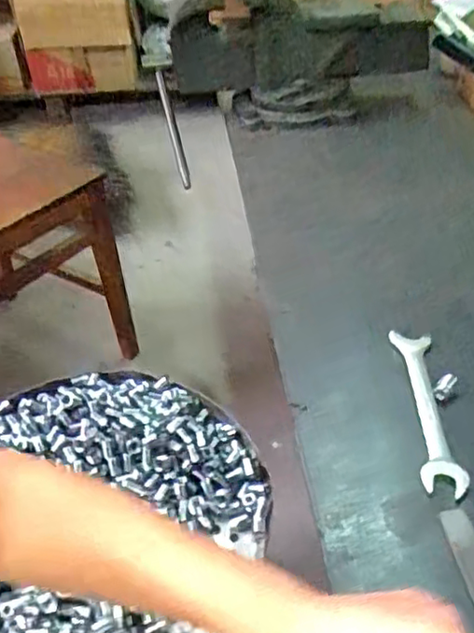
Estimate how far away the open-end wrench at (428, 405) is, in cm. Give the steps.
Edges: (411, 338), (457, 500)
Physical size parallel to the image plane ≈ 13.9 cm
Size in pixels = √((457 - 411)² + (500 - 338)²) = 168 px
Focal length ≈ 620 px
Distance = focal length × physical size / size in pixels = 620 × 13.9 / 168 = 51.3 cm
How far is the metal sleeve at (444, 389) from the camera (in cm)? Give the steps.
Edges: (453, 374), (437, 401)
Physical size parallel to the image plane ≈ 2.7 cm
Size in pixels = √((453 - 437)² + (401 - 374)²) = 31 px
Distance = focal length × physical size / size in pixels = 620 × 2.7 / 31 = 54.0 cm
